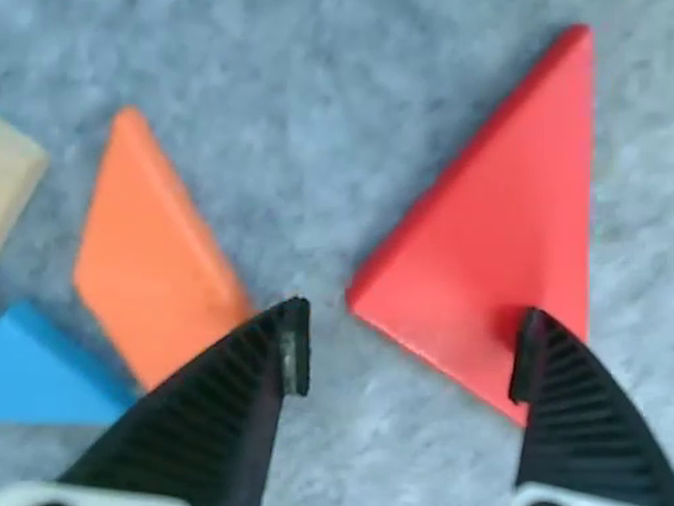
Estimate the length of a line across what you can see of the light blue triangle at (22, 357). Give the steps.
Physical span ≈ 2.5 cm
Opposite edges: (20, 422), (24, 303)
Span in the image = √((24 - 20)² + (422 - 303)²) = 119 px
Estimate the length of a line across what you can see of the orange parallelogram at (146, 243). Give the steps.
Physical span ≈ 2.8 cm
Opposite edges: (76, 285), (198, 213)
Span in the image = √((198 - 76)² + (285 - 213)²) = 142 px
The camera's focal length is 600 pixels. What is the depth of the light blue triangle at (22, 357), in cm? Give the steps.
Depth = focal length · physical span / span in the image = 600 · 2.5 / 119 = 12.6 cm
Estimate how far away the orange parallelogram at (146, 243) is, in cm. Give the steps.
Depth = focal length · physical span / span in the image = 600 · 2.8 / 142 = 11.8 cm
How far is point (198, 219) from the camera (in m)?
0.116
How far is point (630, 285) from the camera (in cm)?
12.7
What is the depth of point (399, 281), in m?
0.117
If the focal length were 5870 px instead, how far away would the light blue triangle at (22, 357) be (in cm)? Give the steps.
Depth = focal length · physical span / span in the image = 5870 · 2.5 / 119 = 123.3 cm
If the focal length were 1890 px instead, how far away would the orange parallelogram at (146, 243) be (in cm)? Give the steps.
Depth = focal length · physical span / span in the image = 1890 · 2.8 / 142 = 37.3 cm
